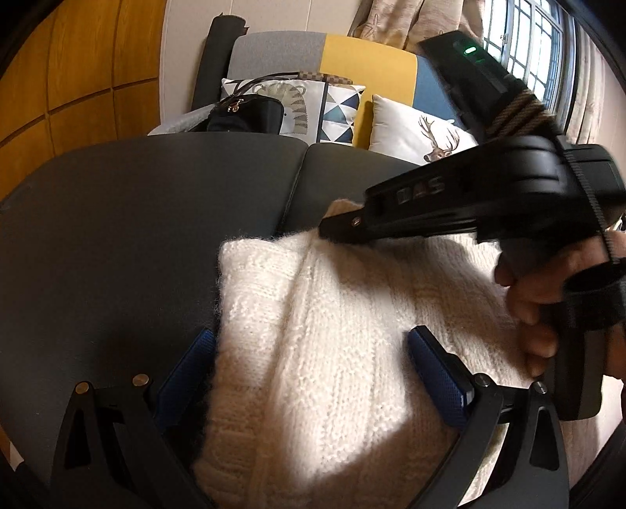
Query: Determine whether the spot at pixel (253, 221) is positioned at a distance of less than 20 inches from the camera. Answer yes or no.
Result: Yes.
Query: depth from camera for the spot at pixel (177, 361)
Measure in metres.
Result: The depth is 0.080 metres.
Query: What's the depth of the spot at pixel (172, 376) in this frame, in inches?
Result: That's 2.9 inches.
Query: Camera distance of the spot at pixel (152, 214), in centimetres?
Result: Looks like 19.2 centimetres.
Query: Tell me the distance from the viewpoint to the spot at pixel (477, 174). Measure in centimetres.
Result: The camera is 5.7 centimetres from the spot at pixel (477, 174).
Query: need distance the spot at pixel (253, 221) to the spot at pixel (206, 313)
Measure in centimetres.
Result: I'd say 9.8 centimetres.
